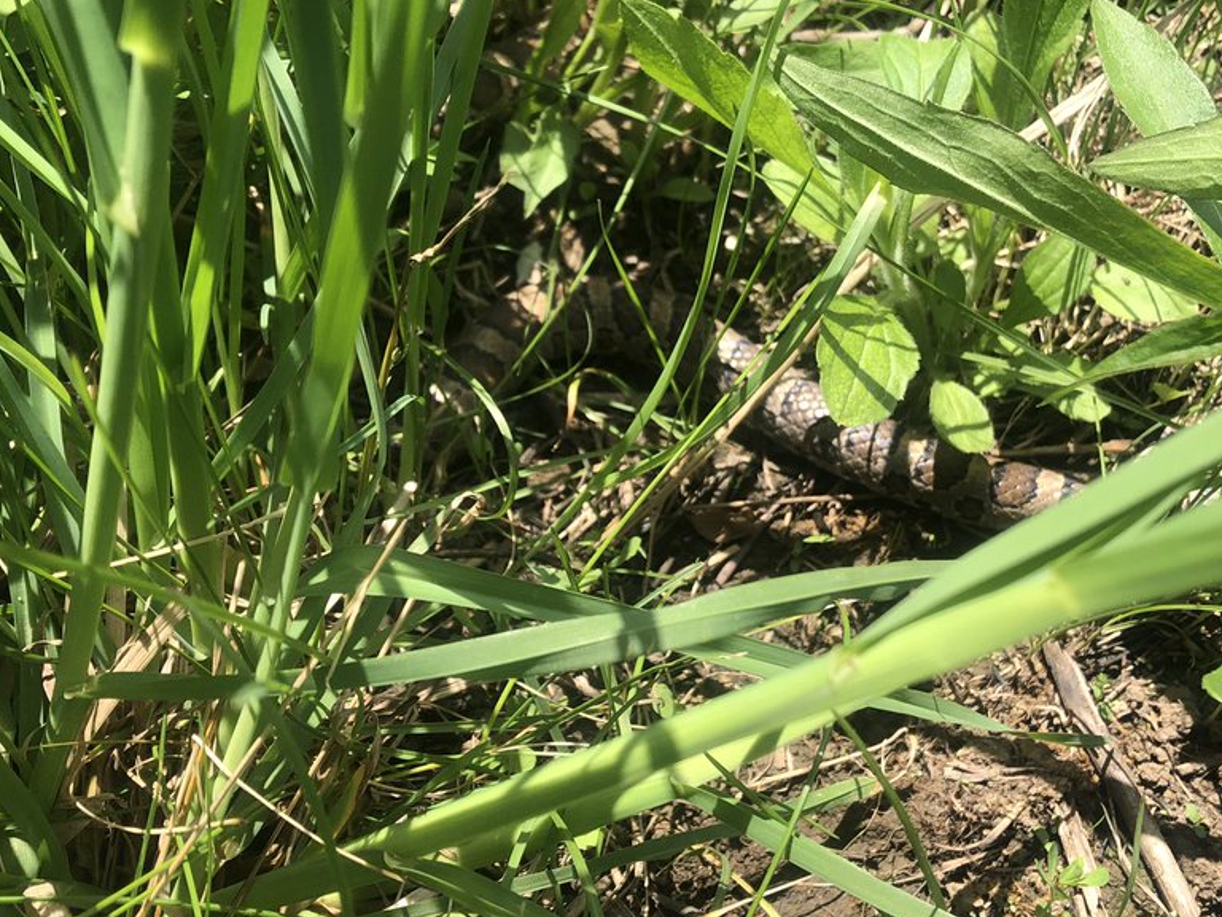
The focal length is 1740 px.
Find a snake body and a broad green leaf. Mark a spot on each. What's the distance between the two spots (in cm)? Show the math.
Snake body: pixel (778, 413), depth ≈ 52.6 cm
Broad green leaf: pixel (1000, 175), depth ≈ 39.1 cm
Gap across the image ≈ 6.6 cm
Depth gap = 52.6 − 39.1 = 13.5 cm
Total distance = √(gap across the image² + depth gap²) = √(6.6² + 13.5²) = 15.0 cm
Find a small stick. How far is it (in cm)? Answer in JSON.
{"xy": [1122, 787], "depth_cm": 47.7}
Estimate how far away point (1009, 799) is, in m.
0.475
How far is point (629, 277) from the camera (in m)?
0.546
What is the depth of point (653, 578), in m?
0.492
